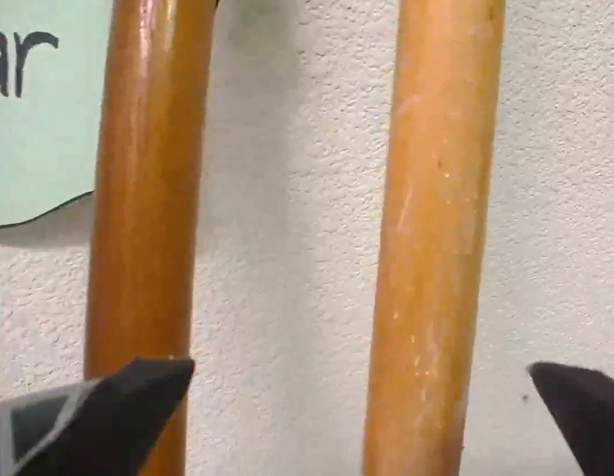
Prompt: What's the camera's distance to pixel (464, 166), in mm? Format: JSON
Response: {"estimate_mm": 116}

Prompt: What's the camera's distance to pixel (371, 417), in mm? Format: JSON
Response: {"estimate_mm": 127}

Prompt: What's the camera's distance to pixel (21, 246), in mm? Format: JSON
Response: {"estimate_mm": 273}

Prompt: What's the camera's distance to pixel (113, 72), in mm? Format: JSON
Response: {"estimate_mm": 160}

Prompt: What's the camera's distance to pixel (88, 472), in mm? Format: JSON
Response: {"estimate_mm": 85}

